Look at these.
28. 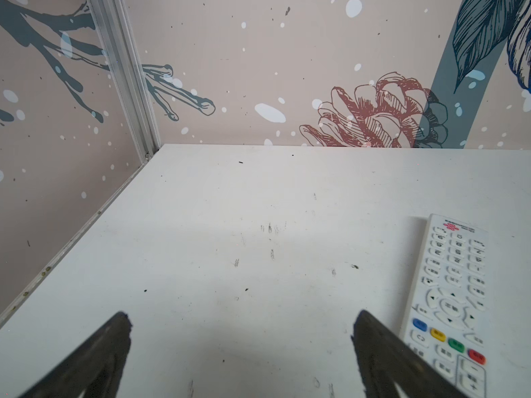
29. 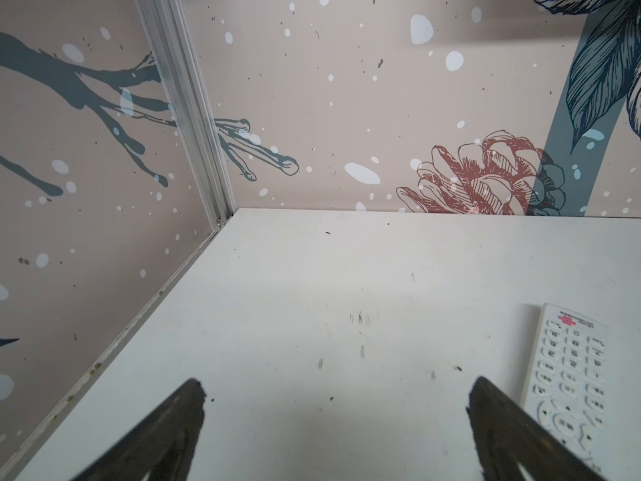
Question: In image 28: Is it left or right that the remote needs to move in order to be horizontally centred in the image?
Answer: left

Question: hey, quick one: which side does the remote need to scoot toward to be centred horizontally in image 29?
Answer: left

